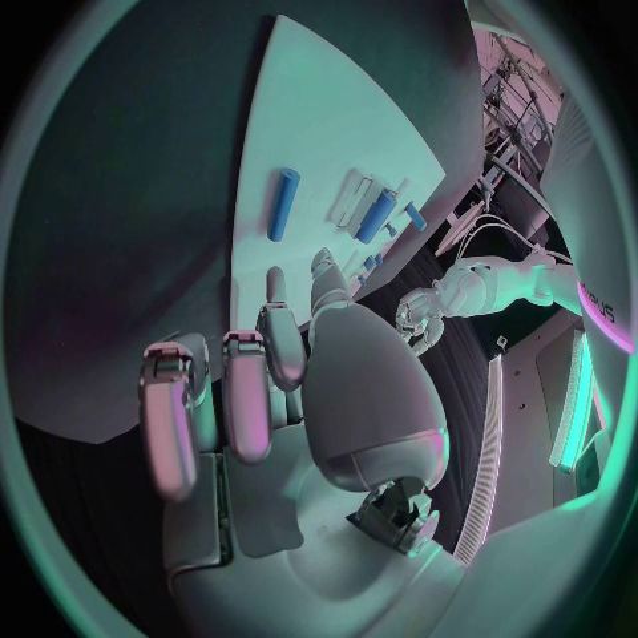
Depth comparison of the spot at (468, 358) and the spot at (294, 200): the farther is the spot at (468, 358).
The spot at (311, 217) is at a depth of 17 centimeters.
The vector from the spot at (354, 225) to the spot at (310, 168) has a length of 9 centimeters.
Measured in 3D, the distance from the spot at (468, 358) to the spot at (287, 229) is 231 centimeters.
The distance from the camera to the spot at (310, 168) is 13 centimeters.
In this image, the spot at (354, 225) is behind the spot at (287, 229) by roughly 4 centimeters.
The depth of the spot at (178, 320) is 16 centimeters.
